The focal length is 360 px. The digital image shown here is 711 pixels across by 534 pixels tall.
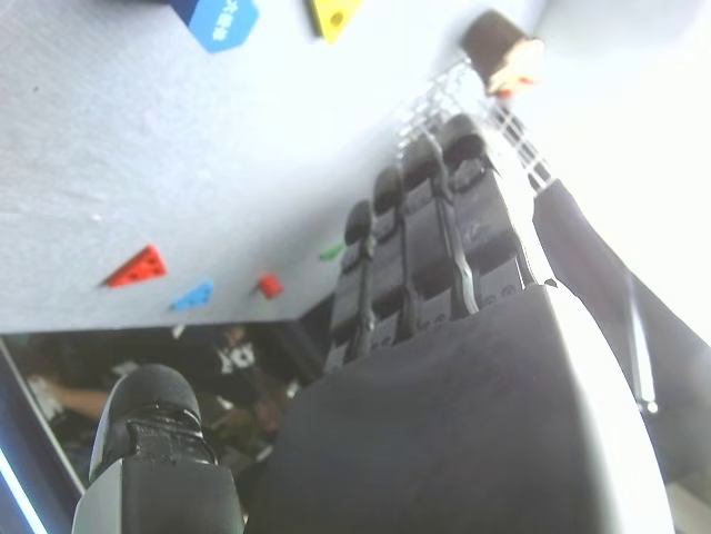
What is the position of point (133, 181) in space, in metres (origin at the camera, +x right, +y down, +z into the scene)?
(-0.169, -0.070, 0.249)

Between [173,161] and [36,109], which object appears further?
[173,161]

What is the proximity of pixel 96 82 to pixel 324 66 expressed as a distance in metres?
0.153

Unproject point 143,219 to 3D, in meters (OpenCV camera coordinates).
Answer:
(-0.186, -0.051, 0.287)

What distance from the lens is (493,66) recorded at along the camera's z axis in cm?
33.1

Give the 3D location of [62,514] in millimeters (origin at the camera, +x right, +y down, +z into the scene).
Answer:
(-414, 300, 461)

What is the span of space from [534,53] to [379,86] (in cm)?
14.5

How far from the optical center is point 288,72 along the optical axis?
256 millimetres

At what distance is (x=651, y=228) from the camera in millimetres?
520

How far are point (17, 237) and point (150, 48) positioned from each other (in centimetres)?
14.8

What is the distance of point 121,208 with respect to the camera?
26.2cm

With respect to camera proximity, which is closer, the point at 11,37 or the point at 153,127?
the point at 11,37

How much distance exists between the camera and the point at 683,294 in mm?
537

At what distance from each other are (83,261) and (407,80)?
327 mm

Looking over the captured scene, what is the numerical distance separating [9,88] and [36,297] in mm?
188

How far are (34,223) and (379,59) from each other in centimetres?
27.6

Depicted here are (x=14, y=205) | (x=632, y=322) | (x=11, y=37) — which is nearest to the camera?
(x=11, y=37)

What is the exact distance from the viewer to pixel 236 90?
0.787ft

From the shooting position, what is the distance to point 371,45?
0.942 ft

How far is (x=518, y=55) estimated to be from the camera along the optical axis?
322mm

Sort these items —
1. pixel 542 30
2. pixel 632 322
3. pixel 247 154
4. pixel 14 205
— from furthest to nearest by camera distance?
1. pixel 632 322
2. pixel 542 30
3. pixel 247 154
4. pixel 14 205

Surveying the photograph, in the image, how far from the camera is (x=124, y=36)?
0.553 ft

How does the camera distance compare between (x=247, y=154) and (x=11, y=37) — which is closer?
(x=11, y=37)
